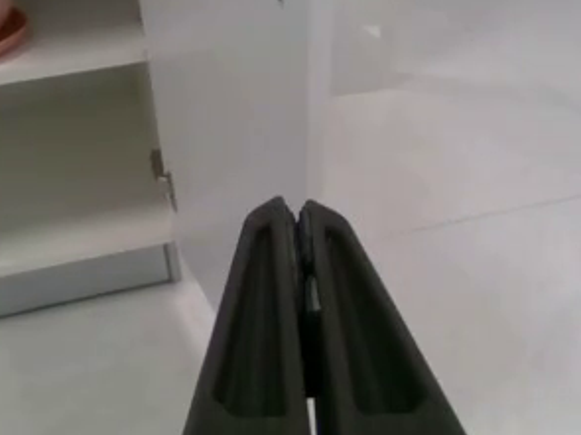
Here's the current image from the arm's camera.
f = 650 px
Query: I need to know which is nearer the camera, the spot at column 276, row 54 or the spot at column 186, row 146.
Result: spot at column 276, row 54
Query: dist the spot at column 276, row 54 to the spot at column 215, row 247? I need it in mm. Number only.
Result: 318
Query: Let me know the depth of the spot at column 62, row 16. I need it in mm. Number only.
Result: 815
Query: Along the viewing direction, how far away is the spot at column 487, row 6? I need it in mm. Number only.
Result: 1702
